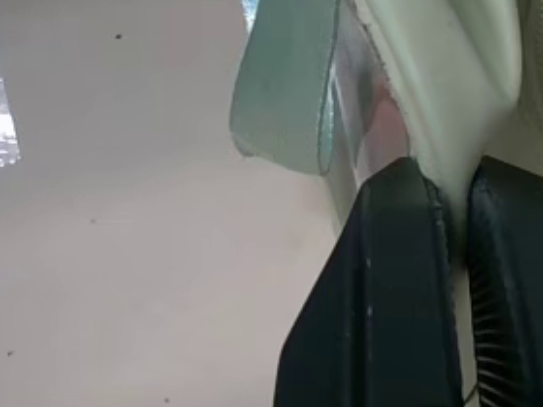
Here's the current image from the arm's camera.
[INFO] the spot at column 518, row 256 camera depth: 0.070 m
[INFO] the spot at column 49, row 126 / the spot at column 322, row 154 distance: 0.140 m
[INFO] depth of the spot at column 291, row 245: 0.238 m
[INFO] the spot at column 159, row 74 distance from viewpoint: 0.279 m
